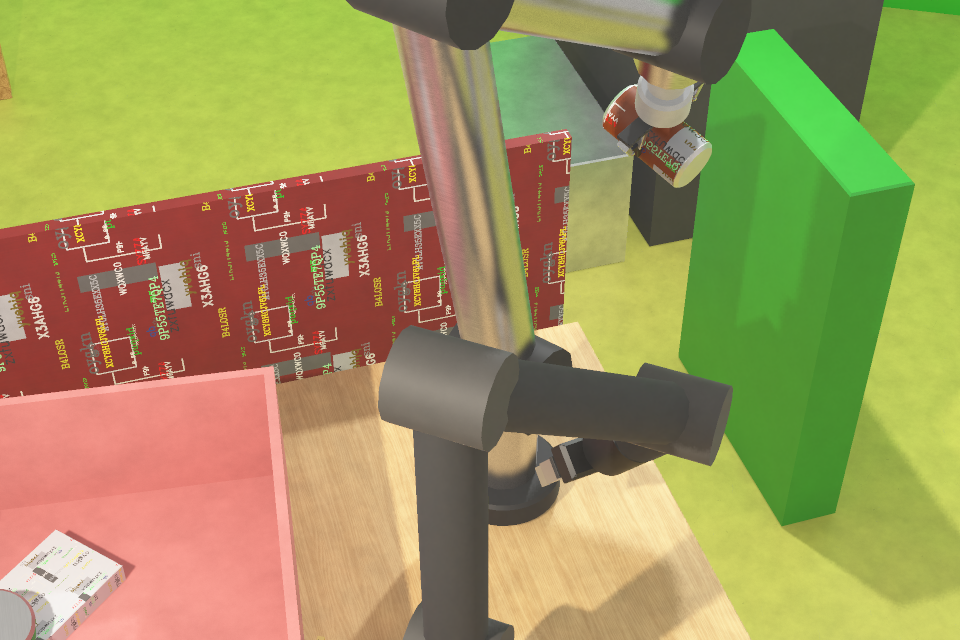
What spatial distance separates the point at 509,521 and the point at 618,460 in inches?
11.07

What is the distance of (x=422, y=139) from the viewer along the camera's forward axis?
130.3cm

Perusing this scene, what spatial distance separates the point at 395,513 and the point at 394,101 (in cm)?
254.5

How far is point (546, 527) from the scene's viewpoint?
1.686 m

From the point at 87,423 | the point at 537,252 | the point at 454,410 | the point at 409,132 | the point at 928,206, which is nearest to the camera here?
the point at 454,410

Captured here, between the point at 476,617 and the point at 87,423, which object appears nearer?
the point at 476,617

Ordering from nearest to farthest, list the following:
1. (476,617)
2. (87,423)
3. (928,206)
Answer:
(476,617) → (87,423) → (928,206)

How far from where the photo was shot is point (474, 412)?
1.074 metres

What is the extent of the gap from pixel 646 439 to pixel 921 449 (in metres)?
1.936

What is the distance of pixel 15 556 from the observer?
5.414ft

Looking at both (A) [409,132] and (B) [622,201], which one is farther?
(A) [409,132]

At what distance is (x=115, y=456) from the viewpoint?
1.678 metres

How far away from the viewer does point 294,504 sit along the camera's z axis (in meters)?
1.713

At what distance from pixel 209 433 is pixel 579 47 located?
7.742 feet

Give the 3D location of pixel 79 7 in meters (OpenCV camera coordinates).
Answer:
(-1.253, -0.977, 4.504)

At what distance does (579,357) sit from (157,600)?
63.4 cm

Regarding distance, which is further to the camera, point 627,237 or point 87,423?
point 627,237

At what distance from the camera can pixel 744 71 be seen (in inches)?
104.50

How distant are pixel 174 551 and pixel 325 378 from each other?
12.89 inches

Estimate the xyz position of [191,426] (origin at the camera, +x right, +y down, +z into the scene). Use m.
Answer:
(-0.334, 0.123, 1.668)

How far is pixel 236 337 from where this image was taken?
190.7 centimetres

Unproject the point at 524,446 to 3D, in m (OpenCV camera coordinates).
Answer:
(0.051, 0.145, 1.647)

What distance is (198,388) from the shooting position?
163.2 cm
